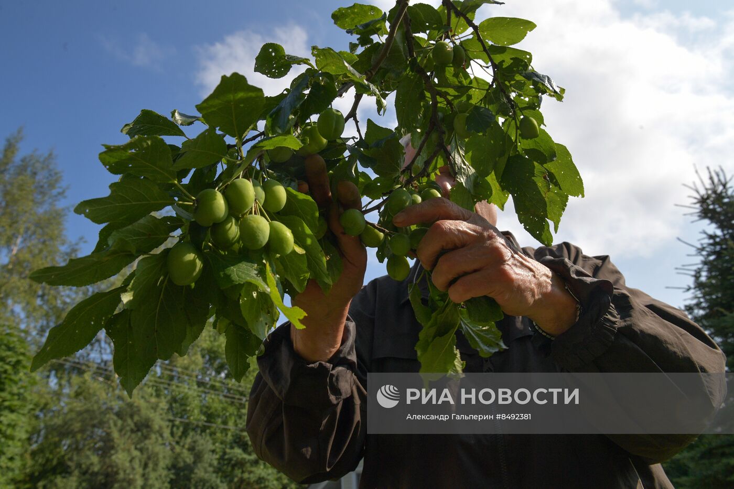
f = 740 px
Q1. Tell me if the elastic cuff at x=589, y=319 is farther away than the unripe fruit at x=184, y=263.
A1. yep

Q2. What's the additional depth of the beaded bracelet at x=574, y=322 compared with the cluster of green plum at x=233, y=224?
A2. 29.0 cm

Q3. depth of the spot at pixel x=344, y=218
A3. 72.2 cm

Q4. For this image, determine the depth of the spot at pixel x=311, y=400.
A4. 98.4 cm

Q5. Along the viewing direction, how far away is the spot at pixel x=667, y=413?
A5. 89.1 cm

